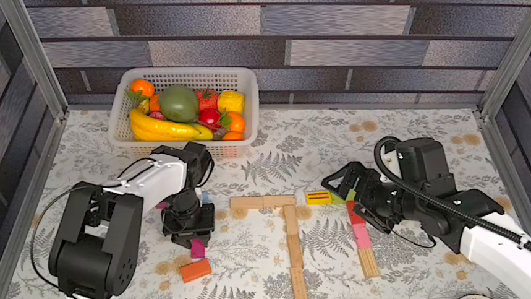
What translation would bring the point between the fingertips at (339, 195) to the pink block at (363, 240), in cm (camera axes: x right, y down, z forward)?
7.9, 11.1, 14.0
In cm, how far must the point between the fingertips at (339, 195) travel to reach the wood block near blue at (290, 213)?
20.7
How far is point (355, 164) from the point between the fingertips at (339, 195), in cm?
10.8
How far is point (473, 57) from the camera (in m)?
1.164
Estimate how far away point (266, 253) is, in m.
0.963
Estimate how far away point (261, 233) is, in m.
0.997
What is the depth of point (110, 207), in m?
0.585
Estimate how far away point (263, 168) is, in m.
1.106
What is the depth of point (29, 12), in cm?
104.7
